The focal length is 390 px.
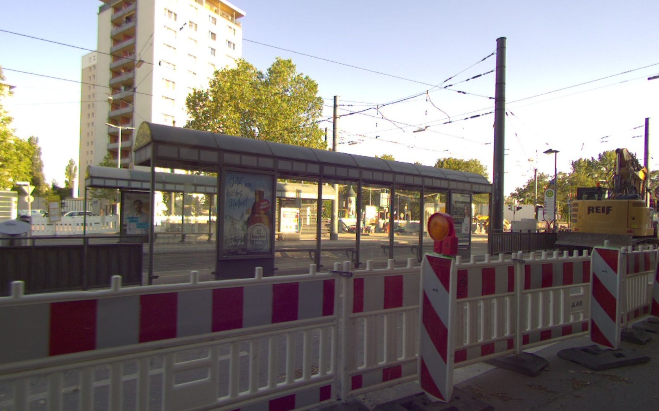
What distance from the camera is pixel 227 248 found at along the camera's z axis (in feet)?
26.4

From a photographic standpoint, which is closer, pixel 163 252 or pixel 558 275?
pixel 558 275

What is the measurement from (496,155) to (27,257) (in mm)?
14963

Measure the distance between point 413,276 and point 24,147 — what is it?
42.0 meters

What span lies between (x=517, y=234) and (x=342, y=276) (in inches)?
395

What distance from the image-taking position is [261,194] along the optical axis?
862 centimetres

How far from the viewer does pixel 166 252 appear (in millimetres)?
14515

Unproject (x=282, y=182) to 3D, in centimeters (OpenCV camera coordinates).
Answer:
(-242, -117, 1992)

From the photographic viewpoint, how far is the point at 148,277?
23.5 feet

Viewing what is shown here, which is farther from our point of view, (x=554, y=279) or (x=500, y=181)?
(x=500, y=181)

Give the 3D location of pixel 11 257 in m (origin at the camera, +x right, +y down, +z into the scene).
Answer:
(-4.92, 0.78, 5.85)

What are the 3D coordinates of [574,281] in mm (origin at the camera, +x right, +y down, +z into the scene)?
(2846, 845, 4570)

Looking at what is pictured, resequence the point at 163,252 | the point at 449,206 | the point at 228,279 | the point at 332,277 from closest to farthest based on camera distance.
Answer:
the point at 228,279, the point at 332,277, the point at 449,206, the point at 163,252

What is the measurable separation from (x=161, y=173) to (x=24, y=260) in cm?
1046

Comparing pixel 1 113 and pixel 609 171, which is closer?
pixel 609 171

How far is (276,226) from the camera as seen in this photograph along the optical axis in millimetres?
20987

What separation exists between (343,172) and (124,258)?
543 cm

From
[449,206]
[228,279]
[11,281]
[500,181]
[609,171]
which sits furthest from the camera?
[609,171]

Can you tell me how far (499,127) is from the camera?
50.7ft

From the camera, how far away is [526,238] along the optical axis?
16.3 m

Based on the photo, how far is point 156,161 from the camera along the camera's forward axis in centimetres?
719

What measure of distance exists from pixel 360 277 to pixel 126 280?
15.8 ft

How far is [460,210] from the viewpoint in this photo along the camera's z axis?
526 inches
